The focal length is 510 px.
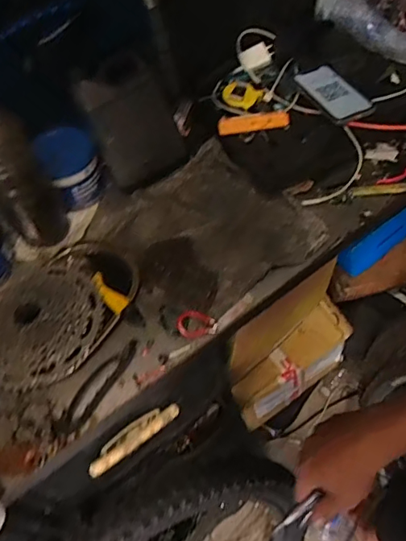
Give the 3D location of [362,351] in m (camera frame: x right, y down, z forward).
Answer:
(0.409, 0.206, 1.296)

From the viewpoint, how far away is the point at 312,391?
1.414 m

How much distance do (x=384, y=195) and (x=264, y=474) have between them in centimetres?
52.6

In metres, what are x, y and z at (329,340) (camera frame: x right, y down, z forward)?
(0.275, 0.150, 1.102)

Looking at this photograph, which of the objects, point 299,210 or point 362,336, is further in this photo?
point 362,336

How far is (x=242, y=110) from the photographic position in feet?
2.697

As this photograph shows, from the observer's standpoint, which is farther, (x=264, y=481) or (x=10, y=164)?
(x=264, y=481)

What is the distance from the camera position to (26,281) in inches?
29.08

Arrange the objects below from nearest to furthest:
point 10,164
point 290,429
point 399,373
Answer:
point 10,164
point 399,373
point 290,429

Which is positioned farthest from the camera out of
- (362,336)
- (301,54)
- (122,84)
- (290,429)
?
(290,429)

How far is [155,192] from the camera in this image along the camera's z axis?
0.833m

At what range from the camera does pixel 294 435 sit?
4.655ft

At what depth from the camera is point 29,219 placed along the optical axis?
0.743m

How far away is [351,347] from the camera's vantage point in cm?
128.2

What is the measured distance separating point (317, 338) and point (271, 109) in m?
0.520

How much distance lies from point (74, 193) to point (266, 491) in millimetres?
609

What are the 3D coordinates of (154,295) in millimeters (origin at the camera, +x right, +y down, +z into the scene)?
(-68, 34, 742)

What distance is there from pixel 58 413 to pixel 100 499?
0.932 ft

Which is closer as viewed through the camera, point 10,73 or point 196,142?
point 10,73

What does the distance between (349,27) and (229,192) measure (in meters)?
0.357

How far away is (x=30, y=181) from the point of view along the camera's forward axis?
0.719 m

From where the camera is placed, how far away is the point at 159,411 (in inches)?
29.83

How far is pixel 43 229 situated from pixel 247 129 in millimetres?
349
